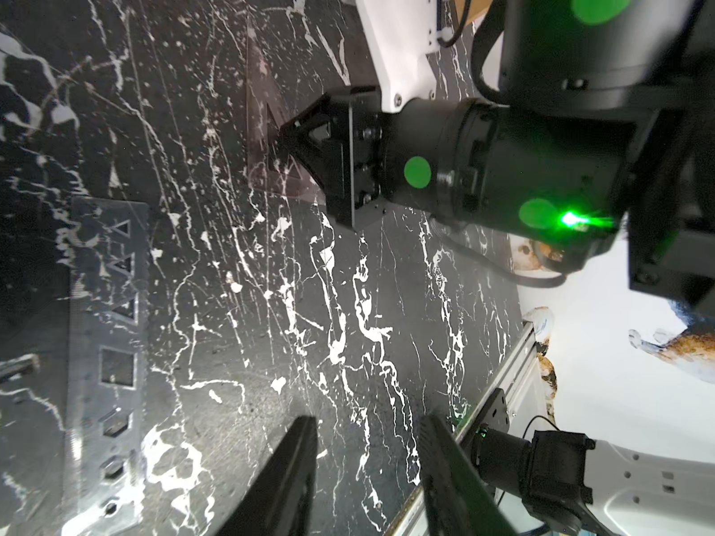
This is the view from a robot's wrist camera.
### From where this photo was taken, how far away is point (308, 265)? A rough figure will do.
10 inches.

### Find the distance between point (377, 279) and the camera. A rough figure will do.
12 inches.

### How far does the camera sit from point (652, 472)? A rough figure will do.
11 inches.

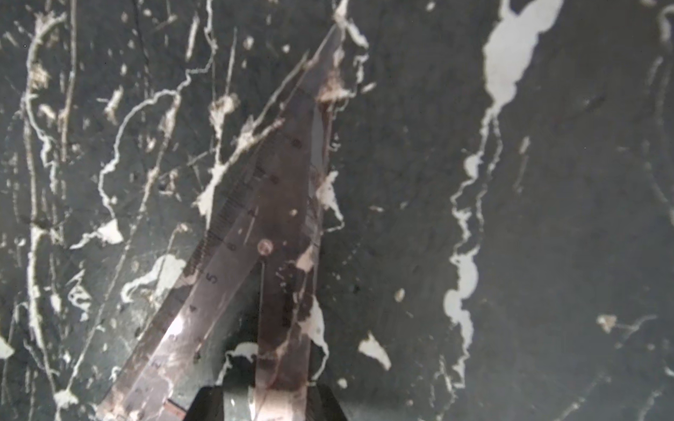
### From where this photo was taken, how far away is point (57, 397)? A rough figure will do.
4 inches.

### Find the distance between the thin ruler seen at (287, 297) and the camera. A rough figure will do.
4 inches.

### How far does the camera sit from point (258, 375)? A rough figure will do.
4 inches.

